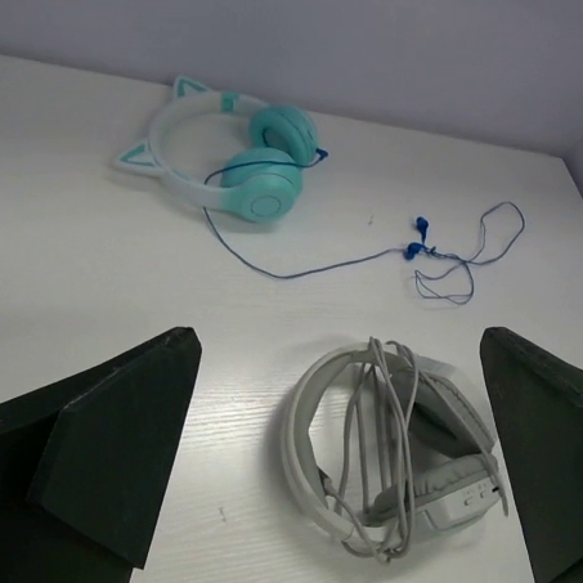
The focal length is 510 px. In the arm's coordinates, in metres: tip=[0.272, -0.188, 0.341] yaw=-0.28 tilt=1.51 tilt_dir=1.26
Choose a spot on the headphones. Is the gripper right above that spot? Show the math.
Headphones: at (260, 180)
Going straight down, the gripper lands at: (187, 522)
Gap right in the picture ≈ 0.006 m
Gap up in the picture ≈ 0.314 m
Picture right, in the arm's axes = (cos(yaw), sin(yaw)) = (cos(-0.28), sin(-0.28)) = (0.961, -0.276)
Picture up, in the arm's axes = (-sin(yaw), cos(yaw)) = (0.276, 0.961)
Move = gap right * picture right + gap up * picture up = 0.006 * (0.961, -0.276) + 0.314 * (0.276, 0.961) = (0.092, 0.300) m
Target = tip + move = (0.272, -0.188) + (0.092, 0.300) = (0.364, 0.112) m
Distance to move = sqrt(0.092^2 + 0.300^2) = 0.314 m
Lined up (within 0.02 m)? 0.314 >= 0.02, so no
